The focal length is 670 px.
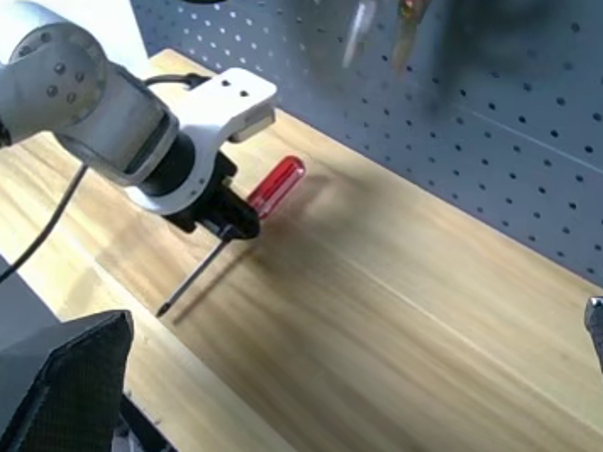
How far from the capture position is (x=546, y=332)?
0.456 metres

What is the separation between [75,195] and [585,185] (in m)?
0.436

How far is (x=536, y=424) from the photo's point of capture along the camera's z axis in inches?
16.18

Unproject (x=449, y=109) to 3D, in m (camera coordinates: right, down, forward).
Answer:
(0.113, -0.088, 0.517)

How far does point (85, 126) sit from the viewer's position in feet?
1.236

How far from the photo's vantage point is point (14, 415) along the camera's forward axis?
67mm

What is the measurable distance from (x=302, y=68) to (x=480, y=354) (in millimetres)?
316

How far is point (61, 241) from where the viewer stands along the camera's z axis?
23.08 inches

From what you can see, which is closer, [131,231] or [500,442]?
[500,442]

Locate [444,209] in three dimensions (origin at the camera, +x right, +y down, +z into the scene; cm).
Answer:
(11.8, -1.3, 55.7)

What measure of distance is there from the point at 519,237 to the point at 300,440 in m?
0.243

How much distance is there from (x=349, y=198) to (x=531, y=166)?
15.6 cm

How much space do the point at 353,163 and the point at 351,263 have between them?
0.391ft

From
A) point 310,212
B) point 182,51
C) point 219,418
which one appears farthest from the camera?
point 182,51

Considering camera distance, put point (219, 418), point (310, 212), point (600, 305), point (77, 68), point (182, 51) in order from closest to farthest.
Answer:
point (600, 305) < point (77, 68) < point (219, 418) < point (310, 212) < point (182, 51)

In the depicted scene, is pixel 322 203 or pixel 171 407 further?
pixel 322 203

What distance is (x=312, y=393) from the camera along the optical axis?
17.70 inches

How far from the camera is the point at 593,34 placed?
1.242ft

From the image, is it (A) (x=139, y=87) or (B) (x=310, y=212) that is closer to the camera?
(A) (x=139, y=87)

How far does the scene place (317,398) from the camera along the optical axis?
44.6 cm

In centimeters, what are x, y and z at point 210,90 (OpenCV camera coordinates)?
(-6.4, -9.5, 48.3)

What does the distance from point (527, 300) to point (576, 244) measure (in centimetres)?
6.0

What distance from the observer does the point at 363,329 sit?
481 mm
